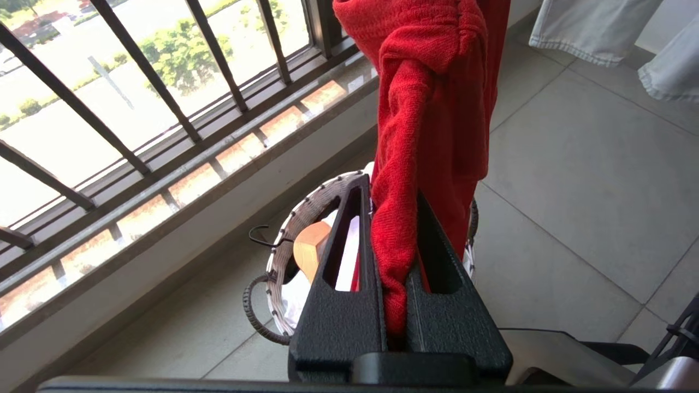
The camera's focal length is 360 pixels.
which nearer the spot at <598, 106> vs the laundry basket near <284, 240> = laundry basket near <284, 240>
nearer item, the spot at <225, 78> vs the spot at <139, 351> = spot at <225, 78>
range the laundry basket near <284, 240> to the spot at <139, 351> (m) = 0.58
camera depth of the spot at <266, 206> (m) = 1.01
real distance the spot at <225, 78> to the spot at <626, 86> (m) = 1.29
